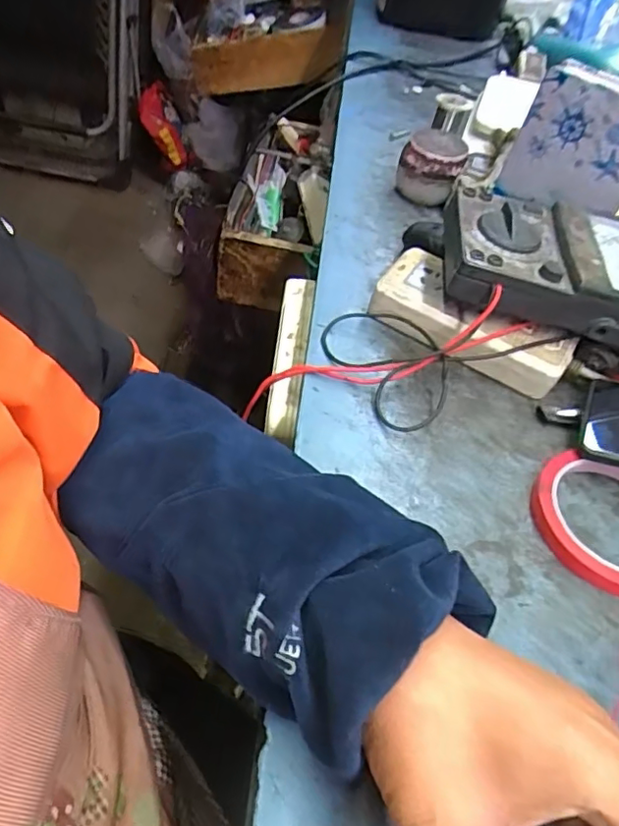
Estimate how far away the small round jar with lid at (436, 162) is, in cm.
56.4
